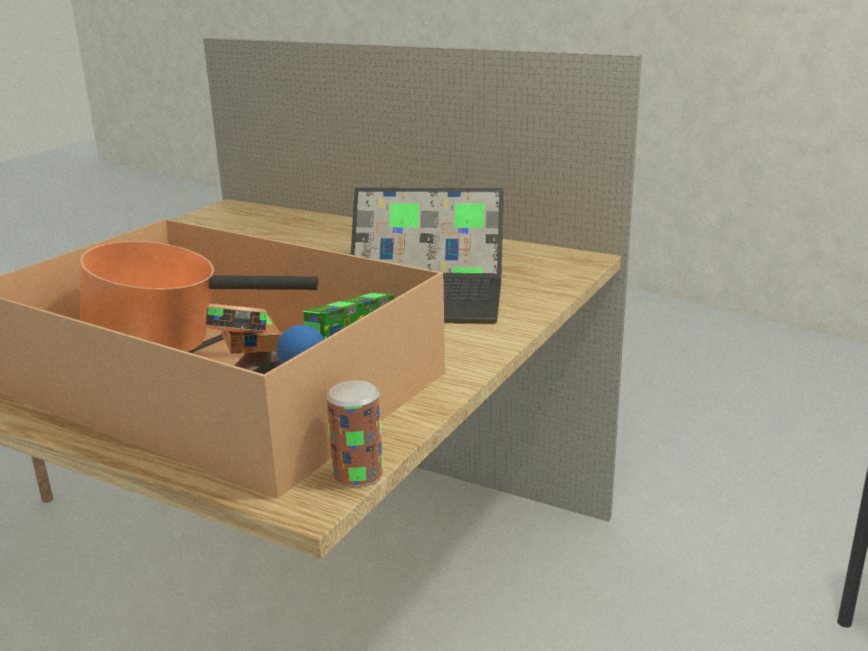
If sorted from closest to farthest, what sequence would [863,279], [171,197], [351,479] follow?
[351,479] → [863,279] → [171,197]

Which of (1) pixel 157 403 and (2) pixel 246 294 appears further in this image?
(2) pixel 246 294

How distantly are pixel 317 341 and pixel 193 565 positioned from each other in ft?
3.627

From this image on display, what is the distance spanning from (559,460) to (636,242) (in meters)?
1.569

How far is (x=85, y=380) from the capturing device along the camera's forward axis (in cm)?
126.4

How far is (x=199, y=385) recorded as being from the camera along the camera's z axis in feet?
3.703

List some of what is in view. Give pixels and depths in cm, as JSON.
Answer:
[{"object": "can", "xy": [354, 433], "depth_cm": 110.8}]

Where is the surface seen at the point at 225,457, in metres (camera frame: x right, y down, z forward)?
(-0.266, 0.168, 1.152)

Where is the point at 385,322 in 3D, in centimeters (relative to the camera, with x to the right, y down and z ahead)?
(-6.7, -0.4, 125.6)

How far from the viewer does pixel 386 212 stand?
6.018 feet

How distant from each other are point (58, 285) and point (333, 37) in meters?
3.041

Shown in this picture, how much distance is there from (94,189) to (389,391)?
4.476 meters

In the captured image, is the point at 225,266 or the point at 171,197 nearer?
the point at 225,266

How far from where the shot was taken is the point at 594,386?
2.073 metres

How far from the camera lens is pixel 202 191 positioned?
5.152 m

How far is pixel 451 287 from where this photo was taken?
1.744m

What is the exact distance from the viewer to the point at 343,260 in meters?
1.459

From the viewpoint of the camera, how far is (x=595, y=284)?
1799 mm
